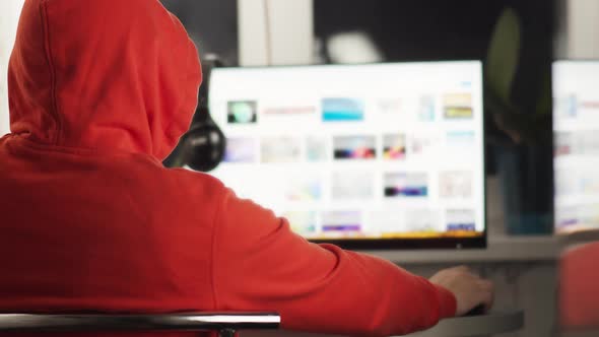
What's the distance between the black headphones near (201, 132) and the computer monitor near (358, 150)?
A. 0.9 feet B. 3.2 feet C. 6.0 feet D. 1.7 feet
-> A
Tell me how wide the headphone ear cup near (204, 146) is.
A. 0.5 feet B. 0.1 feet C. 1.1 feet D. 0.2 feet
-> D
How long is the green potted plant near (519, 130) in actual size?
A. 2.8 feet B. 1.3 feet
-> B
How far into the scene is the black headphones near (201, 132), counting from the camera?
A. 11.3 feet B. 4.3 feet C. 7.0 feet D. 2.7 feet
-> C
what's the real distance the headphone ear cup near (204, 146) to the green potted plant near (519, 130)
A. 0.4 feet B. 3.7 feet C. 0.9 feet D. 1.8 feet
-> D
